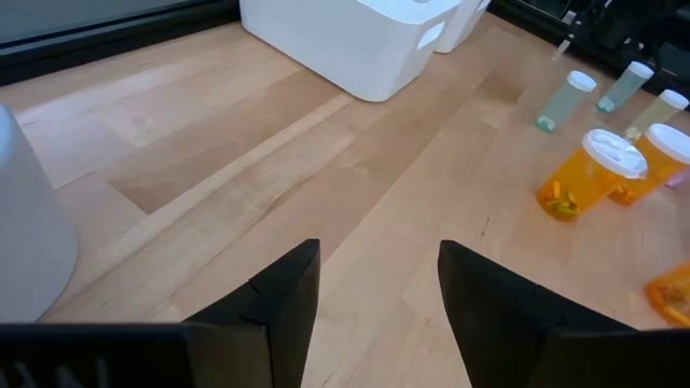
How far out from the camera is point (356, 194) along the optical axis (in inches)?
9.65

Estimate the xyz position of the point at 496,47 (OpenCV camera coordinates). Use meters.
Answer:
(0.217, -0.219, 0.508)

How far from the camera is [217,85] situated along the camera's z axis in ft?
0.93

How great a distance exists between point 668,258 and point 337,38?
0.34 metres

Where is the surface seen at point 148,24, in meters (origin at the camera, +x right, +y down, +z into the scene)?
(-0.167, -0.145, 0.289)

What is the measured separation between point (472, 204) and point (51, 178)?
0.900 ft

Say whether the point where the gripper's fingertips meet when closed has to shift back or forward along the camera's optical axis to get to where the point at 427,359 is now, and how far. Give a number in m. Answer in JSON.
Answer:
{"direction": "forward", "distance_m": 0.072}

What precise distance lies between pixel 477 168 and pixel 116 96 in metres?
0.29

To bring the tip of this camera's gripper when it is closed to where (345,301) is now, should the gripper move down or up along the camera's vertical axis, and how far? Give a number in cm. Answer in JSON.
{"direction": "down", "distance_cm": 3.8}

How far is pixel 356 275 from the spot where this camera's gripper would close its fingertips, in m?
0.10

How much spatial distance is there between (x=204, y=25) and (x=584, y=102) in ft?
1.56

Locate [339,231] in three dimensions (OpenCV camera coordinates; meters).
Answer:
(-0.006, 0.021, 0.221)

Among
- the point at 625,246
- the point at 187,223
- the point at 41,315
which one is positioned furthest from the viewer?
the point at 625,246

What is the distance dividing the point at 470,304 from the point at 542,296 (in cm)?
1.8

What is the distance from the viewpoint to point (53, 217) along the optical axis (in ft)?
0.47

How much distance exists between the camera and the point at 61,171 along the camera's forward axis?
0.646 feet

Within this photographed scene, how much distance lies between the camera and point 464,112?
1.181 ft

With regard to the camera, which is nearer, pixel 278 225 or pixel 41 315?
pixel 41 315

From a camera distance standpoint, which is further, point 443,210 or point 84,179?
point 443,210

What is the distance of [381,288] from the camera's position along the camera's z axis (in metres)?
0.20

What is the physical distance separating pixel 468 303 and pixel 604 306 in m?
0.22

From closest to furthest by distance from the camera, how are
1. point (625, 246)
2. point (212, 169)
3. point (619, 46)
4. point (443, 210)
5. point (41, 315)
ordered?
point (41, 315) < point (212, 169) < point (443, 210) < point (625, 246) < point (619, 46)

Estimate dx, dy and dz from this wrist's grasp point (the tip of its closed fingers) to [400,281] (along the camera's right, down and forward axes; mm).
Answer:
(21, 31, 98)

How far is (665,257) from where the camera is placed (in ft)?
0.96

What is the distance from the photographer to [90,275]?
165 millimetres

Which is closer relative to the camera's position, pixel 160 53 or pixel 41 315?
pixel 41 315

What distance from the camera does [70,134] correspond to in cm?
21.5
